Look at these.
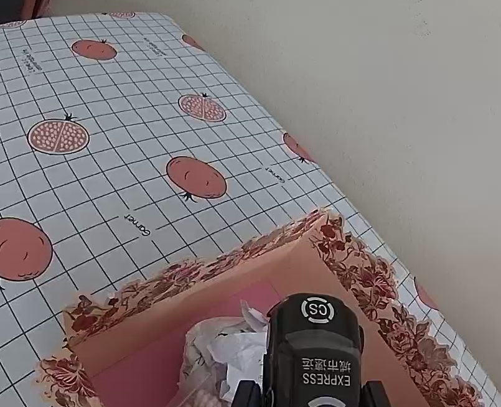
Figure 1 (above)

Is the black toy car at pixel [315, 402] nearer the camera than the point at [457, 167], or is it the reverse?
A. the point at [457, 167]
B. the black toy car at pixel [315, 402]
B.
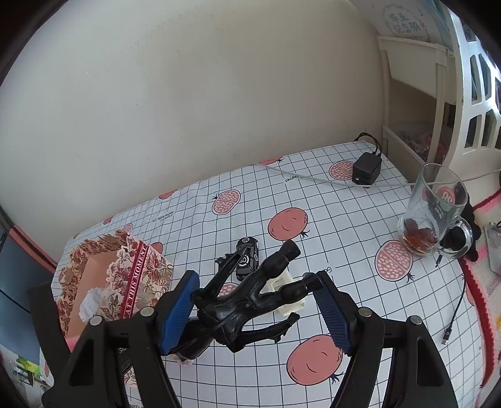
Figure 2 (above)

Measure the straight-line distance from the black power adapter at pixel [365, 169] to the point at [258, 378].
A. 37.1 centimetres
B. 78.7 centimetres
A.
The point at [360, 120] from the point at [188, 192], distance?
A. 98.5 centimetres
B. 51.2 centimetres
B.
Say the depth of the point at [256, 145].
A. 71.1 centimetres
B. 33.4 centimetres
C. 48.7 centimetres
C.
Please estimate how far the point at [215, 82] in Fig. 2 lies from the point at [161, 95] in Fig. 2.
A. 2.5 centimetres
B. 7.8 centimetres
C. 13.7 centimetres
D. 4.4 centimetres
C.
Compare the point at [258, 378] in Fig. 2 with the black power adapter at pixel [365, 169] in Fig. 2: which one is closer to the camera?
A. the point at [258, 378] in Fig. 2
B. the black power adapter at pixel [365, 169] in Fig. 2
A.
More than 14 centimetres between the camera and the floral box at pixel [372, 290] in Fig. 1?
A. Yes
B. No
A.
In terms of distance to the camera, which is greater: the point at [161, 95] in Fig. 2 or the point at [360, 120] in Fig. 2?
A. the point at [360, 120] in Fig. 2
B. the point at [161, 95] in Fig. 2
A.
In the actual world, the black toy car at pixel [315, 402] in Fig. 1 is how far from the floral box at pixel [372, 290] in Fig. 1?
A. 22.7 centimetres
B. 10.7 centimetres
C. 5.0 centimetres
A.
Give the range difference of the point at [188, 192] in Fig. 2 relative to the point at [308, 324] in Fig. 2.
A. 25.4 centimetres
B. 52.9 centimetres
A.
